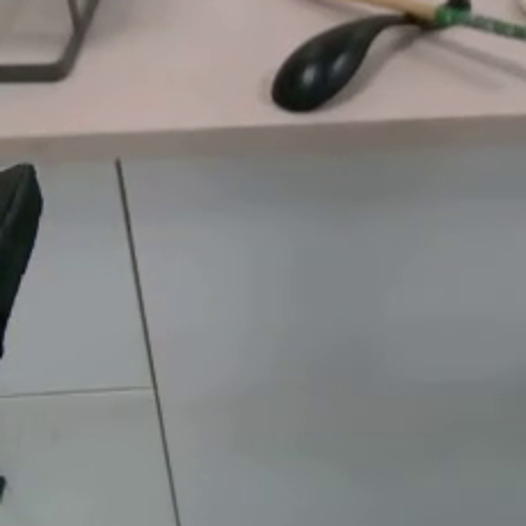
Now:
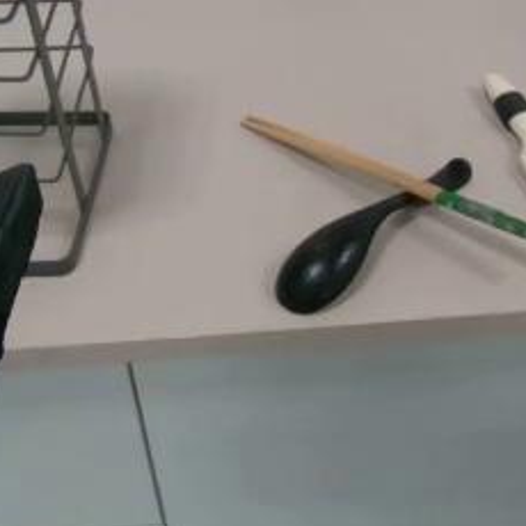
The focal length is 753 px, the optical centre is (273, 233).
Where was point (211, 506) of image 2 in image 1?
[203, 360]
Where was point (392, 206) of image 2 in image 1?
[388, 22]
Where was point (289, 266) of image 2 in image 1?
[283, 71]
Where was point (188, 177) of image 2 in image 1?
[184, 11]
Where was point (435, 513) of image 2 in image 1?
[431, 378]
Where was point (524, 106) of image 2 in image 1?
out of view
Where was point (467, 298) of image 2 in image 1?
[465, 102]
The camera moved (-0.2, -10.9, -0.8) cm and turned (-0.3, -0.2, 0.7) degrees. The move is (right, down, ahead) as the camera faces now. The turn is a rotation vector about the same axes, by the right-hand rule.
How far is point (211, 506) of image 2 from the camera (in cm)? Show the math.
Same point in image 1: (203, 360)
Lens distortion: small
With the camera's turn undone = (203, 360) rotated by (0.3, 0.2, -0.7) degrees = (207, 357)
Shift in y = 357 - 506 = -149 px
Pixels from centre = 357 - 233 = 124 px
Depth = (focal length · move down - pixels from centre · move ahead) / shift = (753 · (-10.9) - 124 · (-0.8)) / (-149) = (-8207.7 - (-99.2)) / (-149) = -8108.5 / (-149) = 54.4 cm
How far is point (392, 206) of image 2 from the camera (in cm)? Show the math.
Same point in image 1: (388, 22)
Lens distortion: small
With the camera's turn undone = (388, 22) rotated by (0.3, 0.2, -0.7) degrees = (388, 16)
Shift in y = 16 - 206 = -190 px
Pixels from centre = 16 - 233 = -217 px
Depth = (focal length · move down - pixels from centre · move ahead) / shift = (753 · (-10.9) - (-217) · (-0.8)) / (-190) = (-8207.7 - 173.6) / (-190) = -8381.3 / (-190) = 44.1 cm
